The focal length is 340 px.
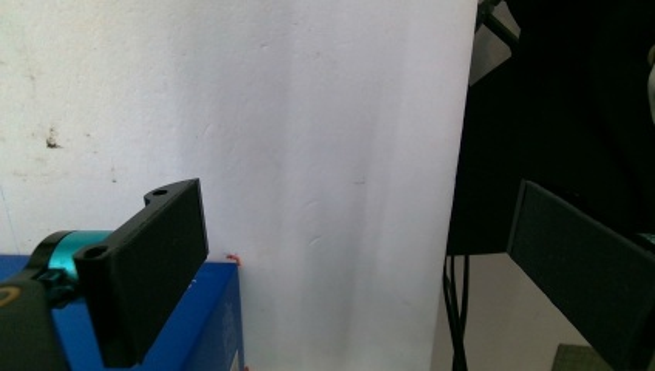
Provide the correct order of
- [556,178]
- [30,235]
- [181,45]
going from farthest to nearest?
1. [556,178]
2. [30,235]
3. [181,45]

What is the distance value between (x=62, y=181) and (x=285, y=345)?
192 millimetres

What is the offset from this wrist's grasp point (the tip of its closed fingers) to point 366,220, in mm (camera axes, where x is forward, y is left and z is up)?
(112, -17, -16)

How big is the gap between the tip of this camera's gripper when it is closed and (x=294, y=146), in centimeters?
10.7

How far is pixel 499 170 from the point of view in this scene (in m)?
0.315

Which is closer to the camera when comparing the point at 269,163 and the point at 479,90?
the point at 269,163

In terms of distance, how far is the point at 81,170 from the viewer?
21.6 cm

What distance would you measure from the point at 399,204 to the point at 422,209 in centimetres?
1.6

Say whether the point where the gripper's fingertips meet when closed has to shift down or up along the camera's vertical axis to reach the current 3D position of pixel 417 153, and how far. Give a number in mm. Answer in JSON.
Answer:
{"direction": "up", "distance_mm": 28}

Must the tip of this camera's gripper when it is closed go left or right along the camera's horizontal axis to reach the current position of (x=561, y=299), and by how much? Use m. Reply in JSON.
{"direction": "right", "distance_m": 0.045}

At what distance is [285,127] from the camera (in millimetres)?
208

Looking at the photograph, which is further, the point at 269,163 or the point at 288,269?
the point at 288,269

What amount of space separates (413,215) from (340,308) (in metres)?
0.087

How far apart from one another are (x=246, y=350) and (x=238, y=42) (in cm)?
21.8

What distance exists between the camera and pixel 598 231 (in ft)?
0.224

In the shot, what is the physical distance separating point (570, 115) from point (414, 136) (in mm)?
186

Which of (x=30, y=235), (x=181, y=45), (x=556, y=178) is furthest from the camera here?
(x=556, y=178)

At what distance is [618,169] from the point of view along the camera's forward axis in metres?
0.292

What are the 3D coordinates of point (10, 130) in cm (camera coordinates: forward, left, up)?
(20.9, 19.9, 3.5)

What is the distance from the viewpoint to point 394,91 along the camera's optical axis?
0.202m

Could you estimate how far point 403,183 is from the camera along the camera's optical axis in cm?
21.8

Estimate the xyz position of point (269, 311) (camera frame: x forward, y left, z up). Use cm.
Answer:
(24.6, 4.3, -9.2)

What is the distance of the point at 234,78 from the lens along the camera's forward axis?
20.0cm

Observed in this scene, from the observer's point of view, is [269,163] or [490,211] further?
[490,211]

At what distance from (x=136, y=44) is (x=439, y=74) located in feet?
0.587

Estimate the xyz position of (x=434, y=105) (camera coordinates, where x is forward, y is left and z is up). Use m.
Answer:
(0.204, -0.065, 0.049)

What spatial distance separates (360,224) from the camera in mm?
226
